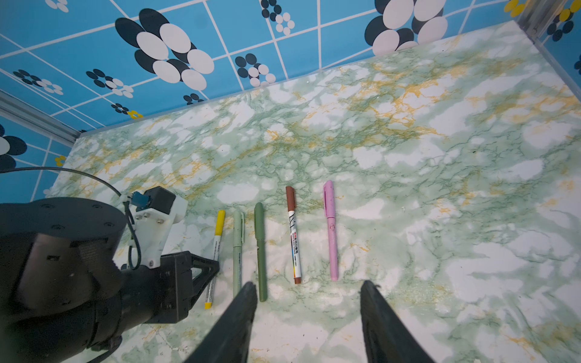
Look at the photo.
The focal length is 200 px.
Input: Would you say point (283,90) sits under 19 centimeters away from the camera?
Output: no
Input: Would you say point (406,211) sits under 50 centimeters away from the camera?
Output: yes
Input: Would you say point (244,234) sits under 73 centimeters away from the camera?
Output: yes
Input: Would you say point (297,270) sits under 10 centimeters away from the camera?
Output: no
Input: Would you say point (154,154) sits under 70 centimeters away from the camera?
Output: yes
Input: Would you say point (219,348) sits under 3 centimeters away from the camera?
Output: no
